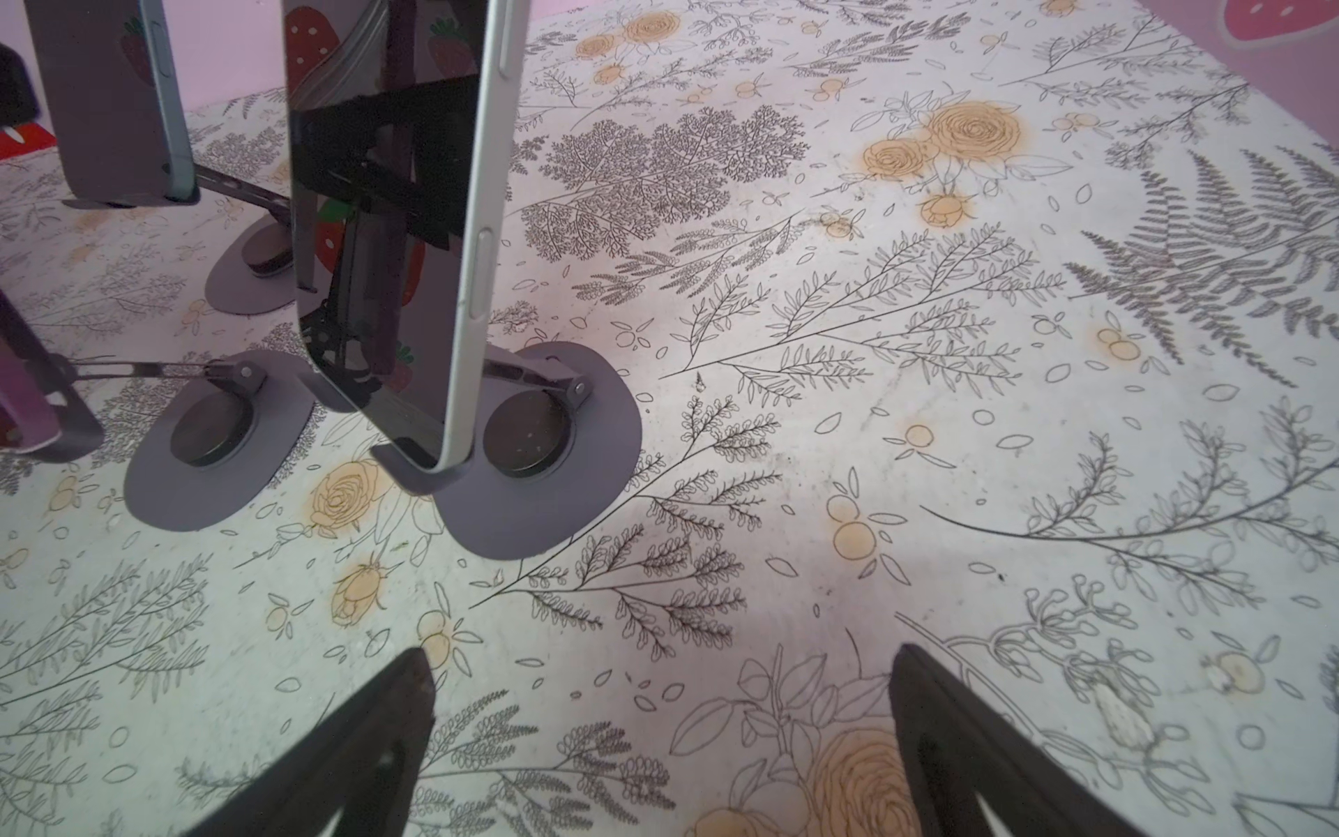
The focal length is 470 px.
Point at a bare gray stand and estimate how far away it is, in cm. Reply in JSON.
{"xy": [504, 515], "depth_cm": 17.1}
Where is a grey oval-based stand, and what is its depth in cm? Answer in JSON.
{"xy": [178, 498], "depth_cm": 19.7}
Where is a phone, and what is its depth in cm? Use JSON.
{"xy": [146, 126], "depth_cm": 18.8}
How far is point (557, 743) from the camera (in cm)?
13.6
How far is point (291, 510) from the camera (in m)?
0.187
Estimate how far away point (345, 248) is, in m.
0.113
